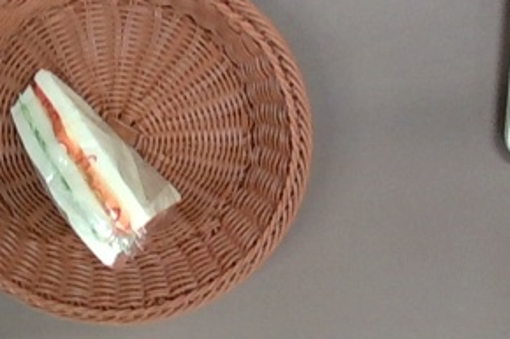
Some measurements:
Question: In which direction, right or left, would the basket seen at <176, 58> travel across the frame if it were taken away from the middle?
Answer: left

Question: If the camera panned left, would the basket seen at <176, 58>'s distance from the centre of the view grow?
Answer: no

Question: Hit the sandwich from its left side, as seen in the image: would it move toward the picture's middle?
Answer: yes

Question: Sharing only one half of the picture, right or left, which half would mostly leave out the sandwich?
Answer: right

